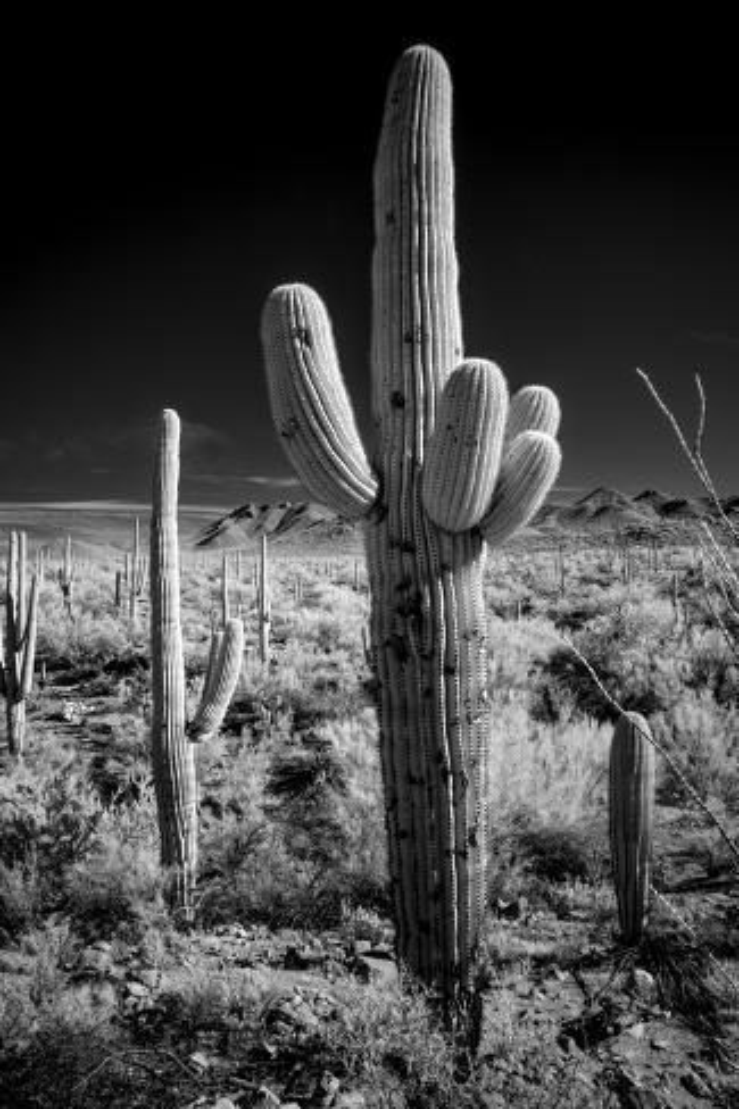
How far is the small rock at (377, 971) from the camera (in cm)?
461.3
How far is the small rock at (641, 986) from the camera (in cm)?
449.2
